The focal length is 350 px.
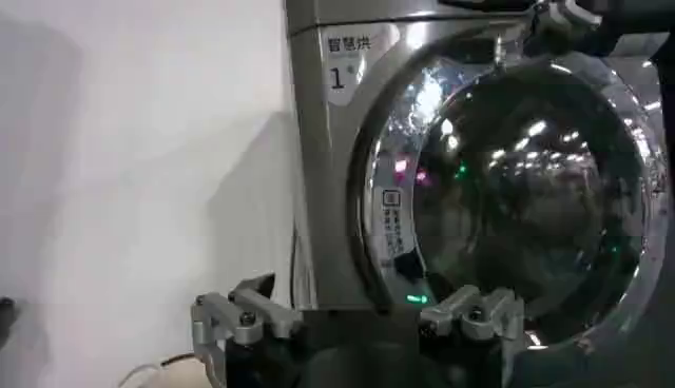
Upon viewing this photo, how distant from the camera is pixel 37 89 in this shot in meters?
1.161

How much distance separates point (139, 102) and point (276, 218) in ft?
2.052

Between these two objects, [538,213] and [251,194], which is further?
[251,194]

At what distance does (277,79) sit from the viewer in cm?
129.7

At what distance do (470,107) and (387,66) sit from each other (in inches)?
5.86

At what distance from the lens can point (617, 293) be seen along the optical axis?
562mm

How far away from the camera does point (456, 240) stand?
22.54 inches

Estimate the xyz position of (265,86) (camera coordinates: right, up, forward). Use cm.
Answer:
(-27.0, 41.2, 128.5)

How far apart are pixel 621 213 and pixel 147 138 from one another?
1315 millimetres

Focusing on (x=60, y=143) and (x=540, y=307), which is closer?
(x=540, y=307)

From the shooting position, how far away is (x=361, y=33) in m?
0.532

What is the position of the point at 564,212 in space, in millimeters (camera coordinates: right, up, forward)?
(380, -23, 580)

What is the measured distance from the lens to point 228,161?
48.76 inches

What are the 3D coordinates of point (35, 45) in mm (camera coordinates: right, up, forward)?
(-1027, 517, 1174)

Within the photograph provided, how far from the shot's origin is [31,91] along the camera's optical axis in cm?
115.9

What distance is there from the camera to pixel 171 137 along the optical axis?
121.4 cm

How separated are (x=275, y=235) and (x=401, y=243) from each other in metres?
0.800

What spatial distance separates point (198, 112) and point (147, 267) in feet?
1.843

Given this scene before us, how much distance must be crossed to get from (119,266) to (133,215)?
0.171m

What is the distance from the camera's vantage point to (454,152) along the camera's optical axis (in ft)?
1.837
